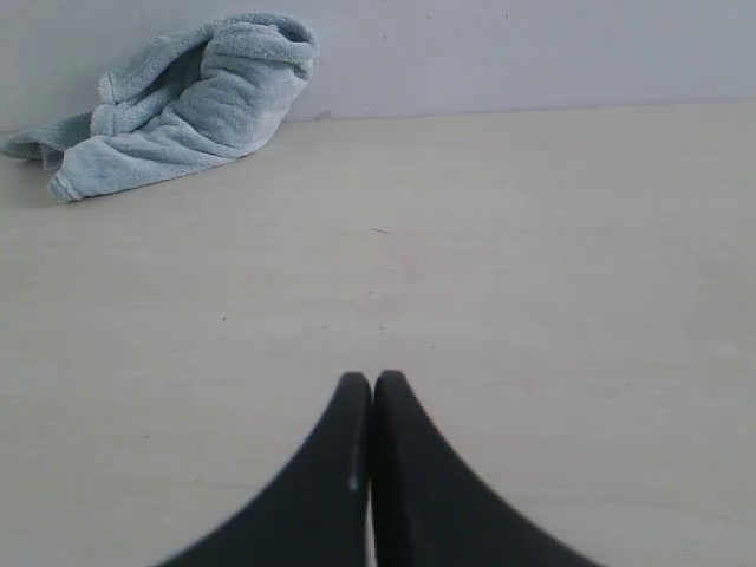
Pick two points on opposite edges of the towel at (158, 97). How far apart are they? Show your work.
Actual span: about 15.5 cm
Edge pixels: (143, 48), (183, 176)
Span in pixels = sqrt((183 - 143)^2 + (176 - 48)^2) = 134 px
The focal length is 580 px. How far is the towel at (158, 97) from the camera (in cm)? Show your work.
Distance from the camera = focal length * actual span / span in pixels = 580 * 15.5 / 134 = 67.1 cm
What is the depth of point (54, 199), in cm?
60.3
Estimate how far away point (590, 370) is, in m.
0.331
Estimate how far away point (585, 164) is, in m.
0.529
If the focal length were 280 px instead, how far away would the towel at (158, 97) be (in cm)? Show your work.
Distance from the camera = focal length * actual span / span in pixels = 280 * 15.5 / 134 = 32.4 cm
